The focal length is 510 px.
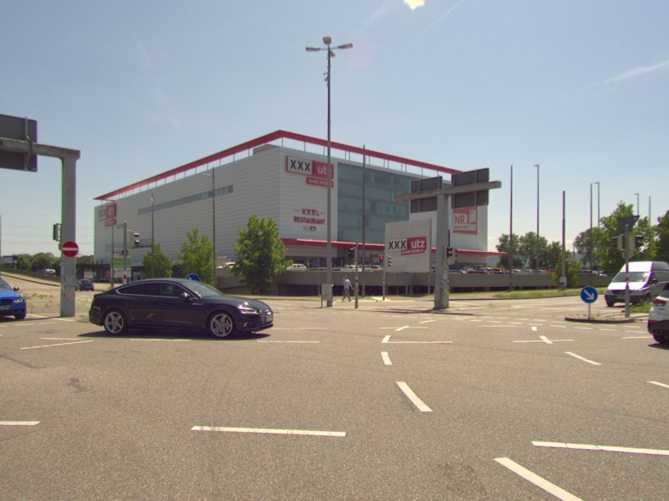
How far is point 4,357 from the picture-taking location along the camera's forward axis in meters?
8.76

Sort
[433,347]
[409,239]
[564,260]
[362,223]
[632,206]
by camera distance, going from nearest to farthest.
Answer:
1. [433,347]
2. [362,223]
3. [409,239]
4. [564,260]
5. [632,206]

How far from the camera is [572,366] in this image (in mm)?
8646

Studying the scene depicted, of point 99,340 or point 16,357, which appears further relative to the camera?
point 99,340

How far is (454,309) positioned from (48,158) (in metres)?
19.6

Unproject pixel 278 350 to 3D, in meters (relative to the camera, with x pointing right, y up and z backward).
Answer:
(-1.11, -1.91, -9.98)

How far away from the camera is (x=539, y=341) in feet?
40.6

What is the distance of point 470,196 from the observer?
2601cm

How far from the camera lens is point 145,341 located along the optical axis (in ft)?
37.0

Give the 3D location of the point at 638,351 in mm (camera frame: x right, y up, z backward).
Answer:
(6021, -1973, -10645)

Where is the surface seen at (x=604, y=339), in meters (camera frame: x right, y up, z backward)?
(6.39, -2.07, -12.66)

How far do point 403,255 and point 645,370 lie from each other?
35.6 metres

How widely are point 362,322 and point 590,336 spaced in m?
7.21

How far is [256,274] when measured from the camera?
163 ft

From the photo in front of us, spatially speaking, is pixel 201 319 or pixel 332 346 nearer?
pixel 332 346

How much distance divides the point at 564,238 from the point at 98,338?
50.7m

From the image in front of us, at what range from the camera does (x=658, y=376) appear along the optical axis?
25.3ft

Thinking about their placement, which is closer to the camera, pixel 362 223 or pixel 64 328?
pixel 64 328

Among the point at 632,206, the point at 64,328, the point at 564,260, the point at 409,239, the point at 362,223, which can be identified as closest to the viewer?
the point at 64,328

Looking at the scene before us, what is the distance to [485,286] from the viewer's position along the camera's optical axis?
5408cm

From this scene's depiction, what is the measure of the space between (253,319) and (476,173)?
670 inches

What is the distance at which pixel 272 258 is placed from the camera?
49.2m

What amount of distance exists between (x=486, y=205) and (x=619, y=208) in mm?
51057
